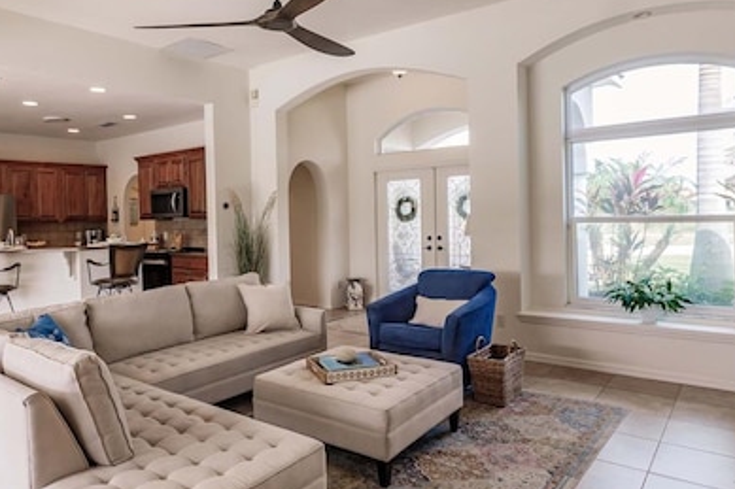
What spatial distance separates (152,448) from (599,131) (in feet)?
14.8

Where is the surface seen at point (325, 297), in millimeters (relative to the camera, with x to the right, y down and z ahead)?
(-641, 754, 7785)

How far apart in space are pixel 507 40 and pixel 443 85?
2.21 m

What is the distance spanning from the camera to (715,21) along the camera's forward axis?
14.4 feet

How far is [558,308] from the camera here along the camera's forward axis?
520cm

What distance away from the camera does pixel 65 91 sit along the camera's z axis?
532cm

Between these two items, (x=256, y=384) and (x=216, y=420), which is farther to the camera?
(x=256, y=384)

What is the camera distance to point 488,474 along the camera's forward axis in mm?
2938

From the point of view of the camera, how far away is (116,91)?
5337 mm

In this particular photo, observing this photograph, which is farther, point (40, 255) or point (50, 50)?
point (40, 255)

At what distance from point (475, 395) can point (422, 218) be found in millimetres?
3609

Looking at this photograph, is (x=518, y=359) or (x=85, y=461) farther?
(x=518, y=359)

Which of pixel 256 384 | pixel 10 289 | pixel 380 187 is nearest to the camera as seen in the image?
pixel 256 384

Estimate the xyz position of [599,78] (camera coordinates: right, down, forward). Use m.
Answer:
(2.04, -1.50, 5.00)

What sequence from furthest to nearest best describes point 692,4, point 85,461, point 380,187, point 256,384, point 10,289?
point 380,187
point 10,289
point 692,4
point 256,384
point 85,461

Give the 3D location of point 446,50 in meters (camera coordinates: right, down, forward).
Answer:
(0.72, -1.84, 5.09)

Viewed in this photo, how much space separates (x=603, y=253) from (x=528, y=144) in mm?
1197

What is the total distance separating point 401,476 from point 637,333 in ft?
8.91

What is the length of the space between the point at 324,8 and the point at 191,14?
114 centimetres

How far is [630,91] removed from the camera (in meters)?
4.95

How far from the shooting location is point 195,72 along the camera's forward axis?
584cm

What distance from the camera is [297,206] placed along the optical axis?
8183 millimetres

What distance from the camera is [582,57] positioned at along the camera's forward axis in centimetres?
493
